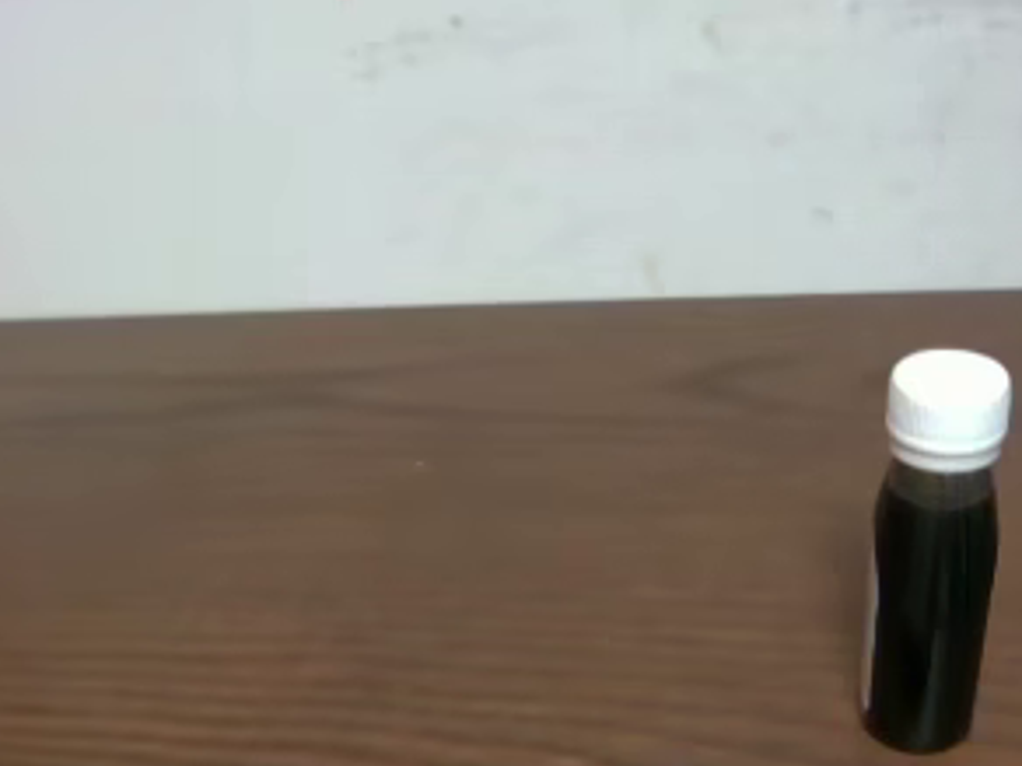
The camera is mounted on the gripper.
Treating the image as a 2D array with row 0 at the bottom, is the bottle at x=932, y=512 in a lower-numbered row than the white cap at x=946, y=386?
yes
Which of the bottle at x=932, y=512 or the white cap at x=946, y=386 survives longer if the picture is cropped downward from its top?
the bottle
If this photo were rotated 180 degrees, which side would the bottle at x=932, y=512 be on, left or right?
left
